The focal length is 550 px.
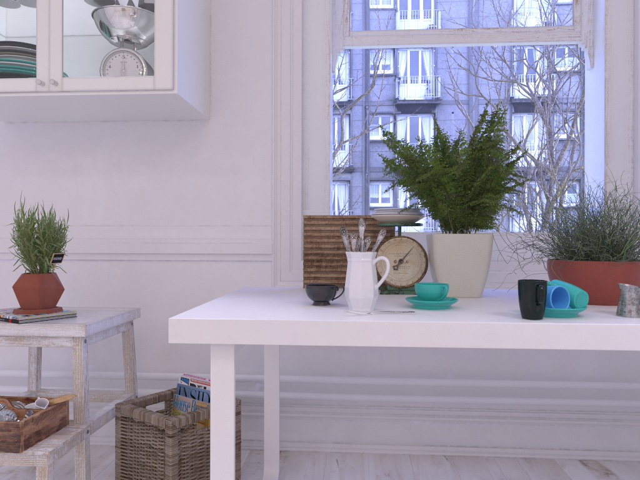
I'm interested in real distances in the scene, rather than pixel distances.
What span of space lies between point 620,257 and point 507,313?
1.23 ft

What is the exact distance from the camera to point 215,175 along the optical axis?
6.98ft

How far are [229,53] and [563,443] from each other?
1.91m

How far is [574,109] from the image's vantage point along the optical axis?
5.28 metres

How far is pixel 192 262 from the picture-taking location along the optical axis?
213 cm

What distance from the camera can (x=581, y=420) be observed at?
2.02 metres

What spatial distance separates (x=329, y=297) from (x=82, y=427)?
0.82 meters

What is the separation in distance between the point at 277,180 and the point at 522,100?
400 cm

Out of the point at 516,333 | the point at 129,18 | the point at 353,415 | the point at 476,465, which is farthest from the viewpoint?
the point at 353,415

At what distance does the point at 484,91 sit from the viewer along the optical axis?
5339 millimetres

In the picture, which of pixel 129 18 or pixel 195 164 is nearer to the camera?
pixel 129 18

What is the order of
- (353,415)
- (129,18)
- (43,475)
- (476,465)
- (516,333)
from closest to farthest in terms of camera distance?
(516,333) → (43,475) → (129,18) → (476,465) → (353,415)

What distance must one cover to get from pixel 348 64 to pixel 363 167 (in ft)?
3.33

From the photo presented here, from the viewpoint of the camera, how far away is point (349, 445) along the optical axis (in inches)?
79.8

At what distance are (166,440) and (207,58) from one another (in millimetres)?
1361

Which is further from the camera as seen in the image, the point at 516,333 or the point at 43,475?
the point at 43,475

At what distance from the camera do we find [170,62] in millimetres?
1735

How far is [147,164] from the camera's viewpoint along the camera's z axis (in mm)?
2146

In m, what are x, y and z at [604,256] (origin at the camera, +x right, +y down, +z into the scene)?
(0.67, 0.04, 1.31)

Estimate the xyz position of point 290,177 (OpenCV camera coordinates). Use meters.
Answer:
(-0.11, -0.24, 2.10)

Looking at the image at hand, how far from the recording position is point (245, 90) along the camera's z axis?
6.95ft

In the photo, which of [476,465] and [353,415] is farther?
[353,415]

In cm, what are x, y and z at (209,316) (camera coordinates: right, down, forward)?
(-22, 16, 113)
